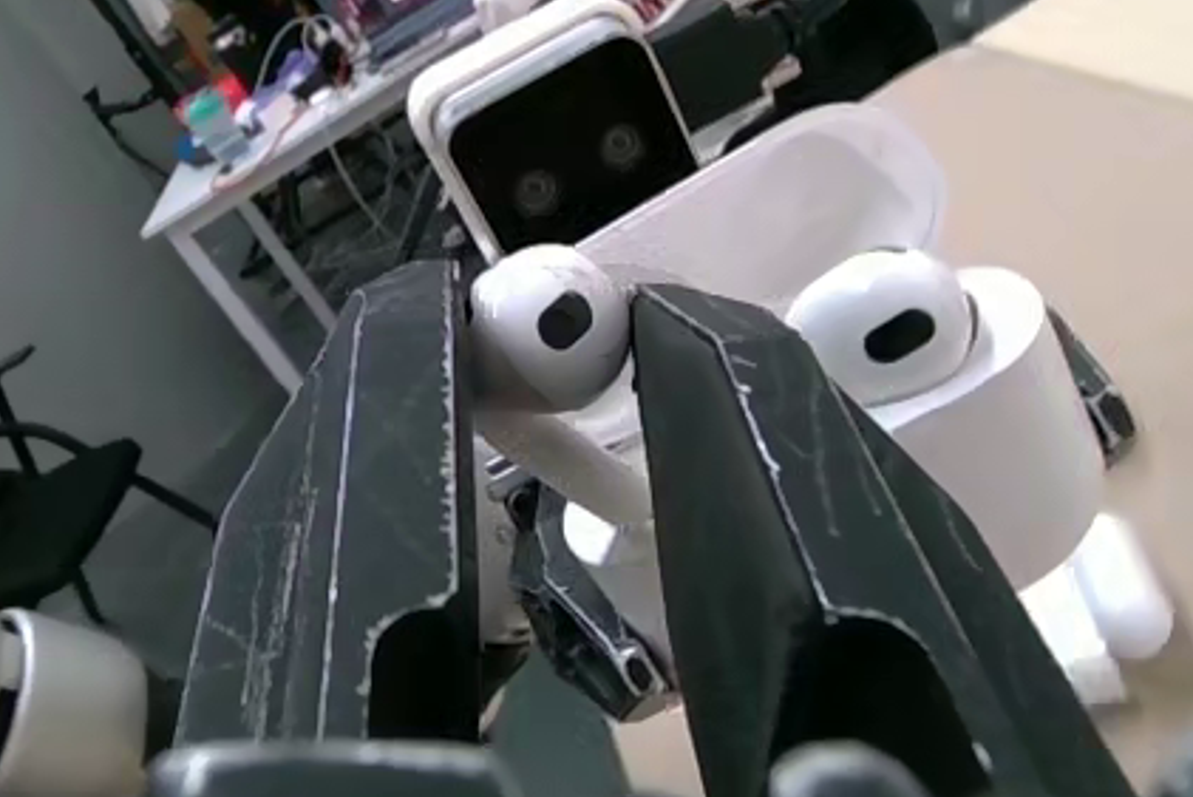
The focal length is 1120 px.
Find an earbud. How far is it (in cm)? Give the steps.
Location: (885, 321)
Endpoints: (848, 263), (931, 388)
Span in pixels = √((931 − 848)² + (388 − 263)²) = 150 px
True span ≈ 1.7 cm
Distance = focal length × true span ÷ span in pixels = 1120 × 1.7 ÷ 150 = 12.7 cm
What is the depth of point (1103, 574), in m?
0.323
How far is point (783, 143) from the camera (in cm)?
12.3
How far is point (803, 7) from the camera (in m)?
0.211
